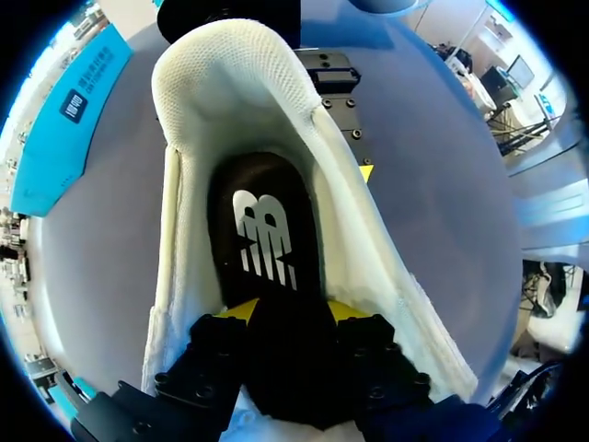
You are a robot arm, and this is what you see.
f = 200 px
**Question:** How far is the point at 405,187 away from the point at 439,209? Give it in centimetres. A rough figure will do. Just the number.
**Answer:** 4

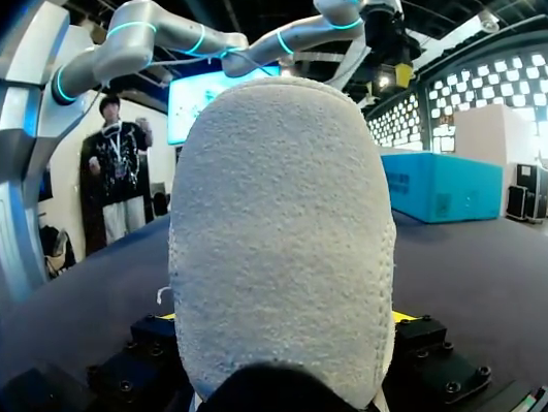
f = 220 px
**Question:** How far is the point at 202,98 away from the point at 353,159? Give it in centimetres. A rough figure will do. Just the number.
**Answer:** 202

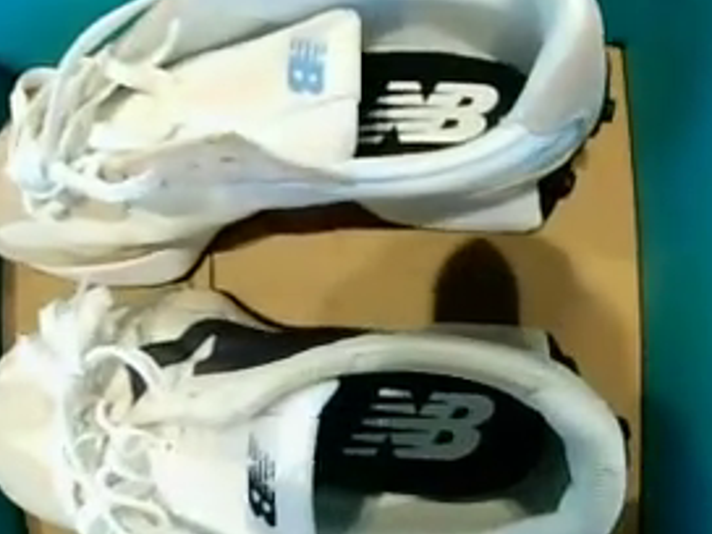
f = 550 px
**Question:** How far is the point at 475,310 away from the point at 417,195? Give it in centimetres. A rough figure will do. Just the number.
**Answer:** 9

